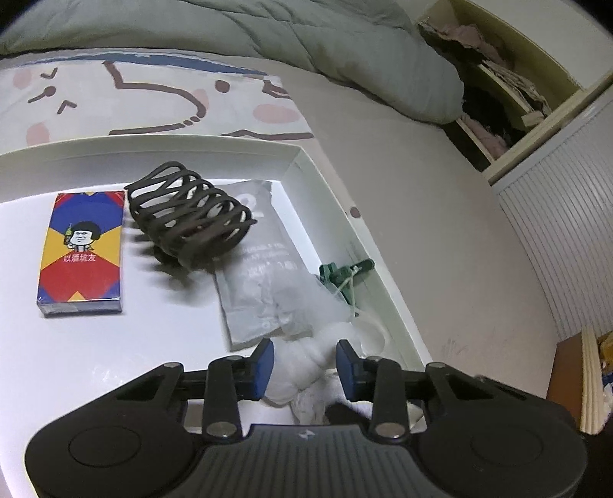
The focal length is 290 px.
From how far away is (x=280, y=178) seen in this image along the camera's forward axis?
29.5 centimetres

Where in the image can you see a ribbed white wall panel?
[563, 230]

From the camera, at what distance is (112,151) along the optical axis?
6.70 inches

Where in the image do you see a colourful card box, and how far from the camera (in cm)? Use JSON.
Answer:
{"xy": [82, 253], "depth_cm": 14.2}

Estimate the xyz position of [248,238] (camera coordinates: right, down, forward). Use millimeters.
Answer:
(-43, -31, 211)

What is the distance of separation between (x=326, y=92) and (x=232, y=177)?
1.462 feet

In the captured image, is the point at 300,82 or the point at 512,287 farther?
the point at 512,287

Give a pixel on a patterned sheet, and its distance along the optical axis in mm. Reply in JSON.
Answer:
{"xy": [153, 92], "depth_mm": 262}

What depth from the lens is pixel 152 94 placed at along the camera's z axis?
0.260 metres

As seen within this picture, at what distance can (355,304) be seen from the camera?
24.9 centimetres

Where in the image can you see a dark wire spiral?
(188,218)

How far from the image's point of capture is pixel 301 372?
0.162m

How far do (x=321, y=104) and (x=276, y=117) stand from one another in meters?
0.214

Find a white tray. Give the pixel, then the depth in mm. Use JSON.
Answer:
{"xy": [333, 203], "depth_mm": 256}

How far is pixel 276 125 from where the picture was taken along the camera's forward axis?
1.111 ft

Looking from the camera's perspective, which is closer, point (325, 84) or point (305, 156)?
point (305, 156)

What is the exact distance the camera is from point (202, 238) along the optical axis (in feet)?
0.513

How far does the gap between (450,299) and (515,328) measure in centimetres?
25.9

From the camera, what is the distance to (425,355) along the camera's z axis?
0.255 meters

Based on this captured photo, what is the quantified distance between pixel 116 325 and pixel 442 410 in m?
0.181

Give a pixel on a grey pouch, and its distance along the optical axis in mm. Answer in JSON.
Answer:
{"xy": [264, 276], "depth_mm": 202}

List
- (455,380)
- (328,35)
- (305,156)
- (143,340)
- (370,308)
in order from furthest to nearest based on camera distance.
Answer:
(328,35)
(305,156)
(370,308)
(143,340)
(455,380)

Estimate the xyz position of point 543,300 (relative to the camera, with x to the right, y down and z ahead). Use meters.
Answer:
(0.816, 0.071, 0.734)
